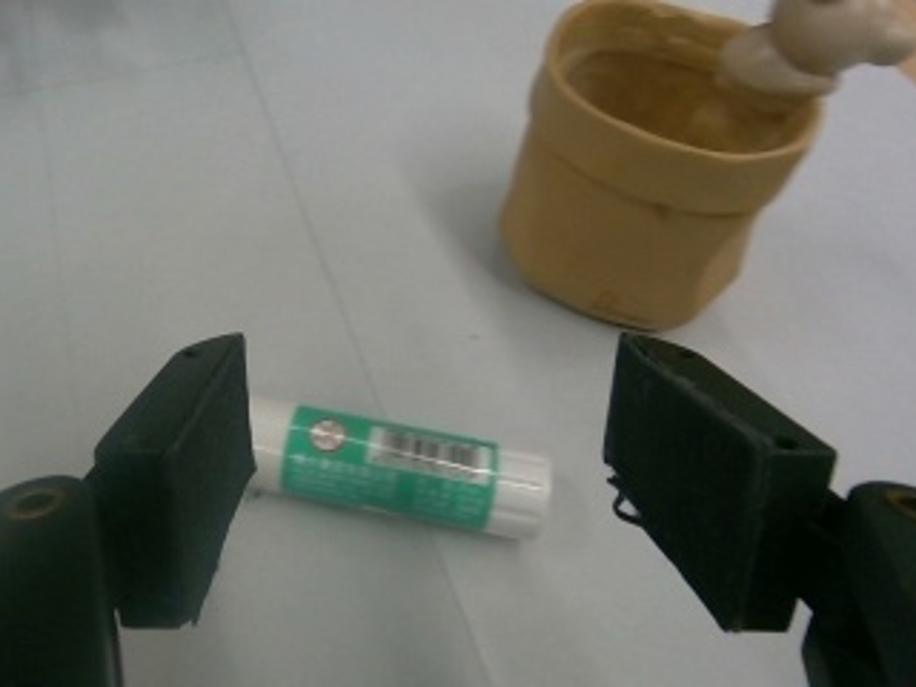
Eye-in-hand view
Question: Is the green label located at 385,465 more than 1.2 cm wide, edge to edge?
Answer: Yes.

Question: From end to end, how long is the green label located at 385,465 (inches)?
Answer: It's 2.2 in long.

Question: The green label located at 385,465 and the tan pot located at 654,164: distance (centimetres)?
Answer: Around 10.4 cm.

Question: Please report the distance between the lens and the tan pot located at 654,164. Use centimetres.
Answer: Somewhere near 16.0 cm.

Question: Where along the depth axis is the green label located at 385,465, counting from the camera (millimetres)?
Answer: 164 mm or so.

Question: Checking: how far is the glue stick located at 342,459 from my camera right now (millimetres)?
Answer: Approximately 165 mm.

